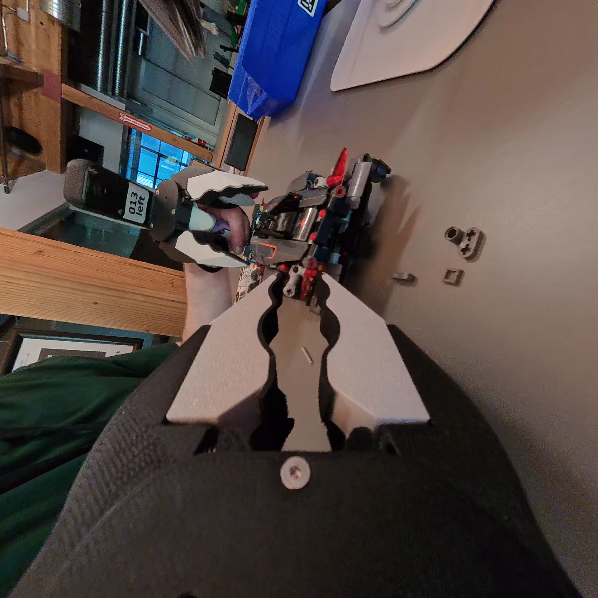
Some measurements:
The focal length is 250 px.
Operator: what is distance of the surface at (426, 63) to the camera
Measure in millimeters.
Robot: roughly 177 mm
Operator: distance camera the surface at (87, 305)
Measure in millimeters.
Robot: roughly 727 mm
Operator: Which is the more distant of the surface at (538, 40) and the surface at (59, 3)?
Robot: the surface at (59, 3)
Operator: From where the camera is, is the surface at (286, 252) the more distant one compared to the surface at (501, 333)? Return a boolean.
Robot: true
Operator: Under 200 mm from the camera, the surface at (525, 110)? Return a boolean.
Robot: true
